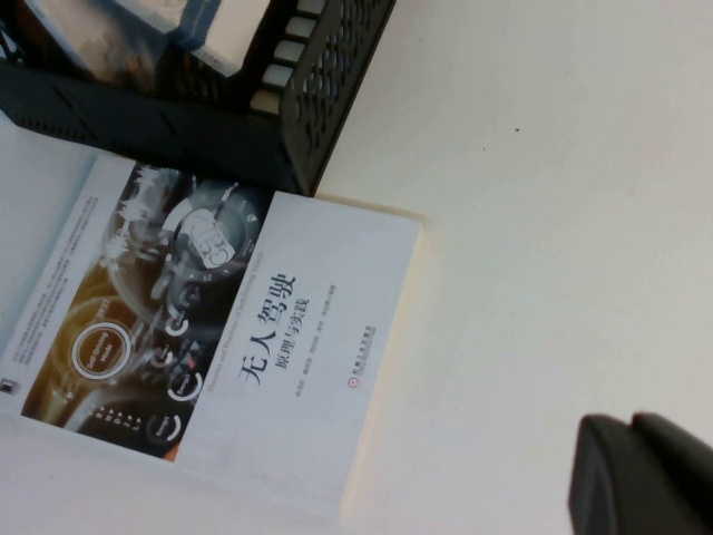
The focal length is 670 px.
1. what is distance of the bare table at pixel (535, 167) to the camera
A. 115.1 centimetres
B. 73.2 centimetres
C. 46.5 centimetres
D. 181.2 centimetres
C
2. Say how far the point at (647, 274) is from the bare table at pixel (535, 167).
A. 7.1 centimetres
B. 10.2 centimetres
B
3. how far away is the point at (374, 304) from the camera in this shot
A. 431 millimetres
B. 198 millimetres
A
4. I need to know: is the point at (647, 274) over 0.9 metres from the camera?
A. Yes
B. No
B
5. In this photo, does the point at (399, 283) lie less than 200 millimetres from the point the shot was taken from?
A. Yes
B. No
B
